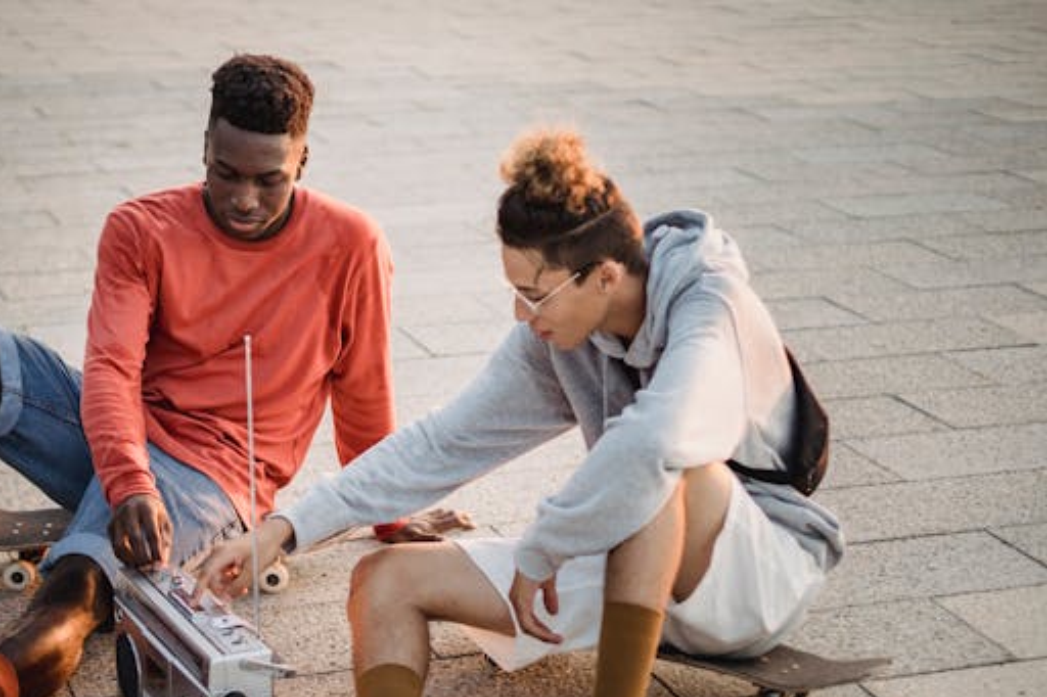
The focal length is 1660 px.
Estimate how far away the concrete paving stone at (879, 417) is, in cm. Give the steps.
Edges: (833, 433), (942, 423)
Actual span ≈ 31.3 cm
Apparent span = sqrt((942 - 833)^2 + (433 - 423)^2) = 109 px
Distance from the camera = focal length * actual span / apparent span = 1660 * 31.3 / 109 = 476.7 cm
